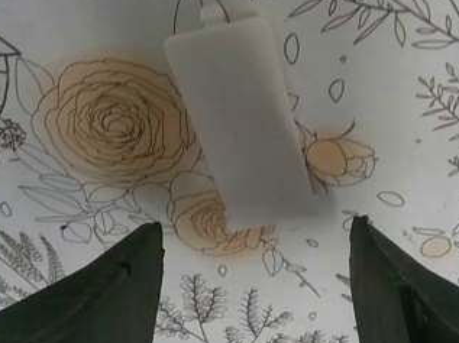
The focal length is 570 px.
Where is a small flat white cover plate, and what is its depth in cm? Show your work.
Location: (239, 117)
Edge pixels: (198, 136), (290, 112)
Span in the image = √((290 − 198)² + (136 − 112)²) = 95 px
Physical span ≈ 2.4 cm
Depth = focal length × physical span / span in the image = 570 × 2.4 / 95 = 14.4 cm
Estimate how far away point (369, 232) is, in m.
0.134
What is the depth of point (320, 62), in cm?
13.1
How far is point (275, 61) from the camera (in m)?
0.130
